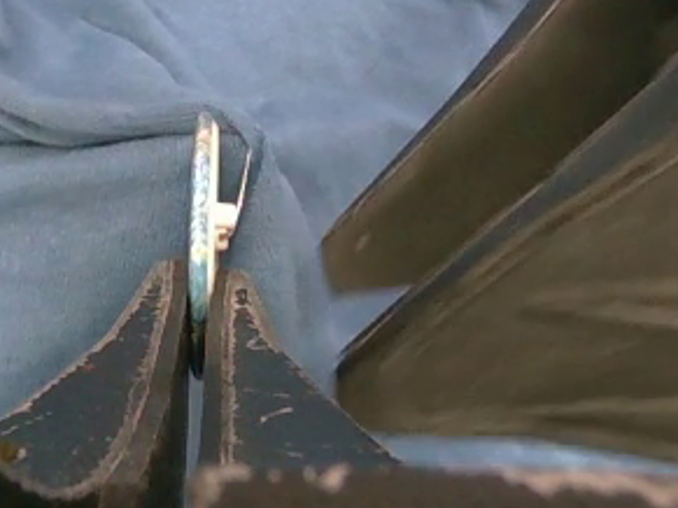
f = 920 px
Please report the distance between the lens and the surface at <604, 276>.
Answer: 13.6 centimeters
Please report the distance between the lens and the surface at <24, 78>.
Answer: 22.2 centimeters
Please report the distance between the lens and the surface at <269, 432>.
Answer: 8.5 centimeters
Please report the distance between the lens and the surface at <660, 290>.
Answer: 13.6 centimeters
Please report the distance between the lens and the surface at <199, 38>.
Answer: 27.1 centimeters
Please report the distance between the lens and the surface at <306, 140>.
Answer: 27.7 centimeters
